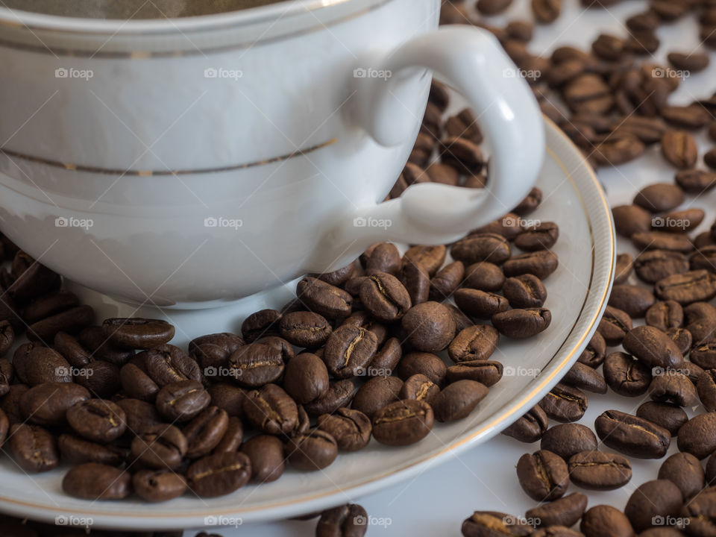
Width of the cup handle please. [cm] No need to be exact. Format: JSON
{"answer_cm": 3}
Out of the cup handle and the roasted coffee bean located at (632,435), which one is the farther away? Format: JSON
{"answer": "roasted coffee bean"}
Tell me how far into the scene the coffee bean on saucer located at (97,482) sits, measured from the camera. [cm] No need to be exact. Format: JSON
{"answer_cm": 18}
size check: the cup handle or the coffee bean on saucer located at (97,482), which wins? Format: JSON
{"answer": "cup handle"}
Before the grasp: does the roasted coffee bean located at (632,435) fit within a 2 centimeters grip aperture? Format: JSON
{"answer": true}
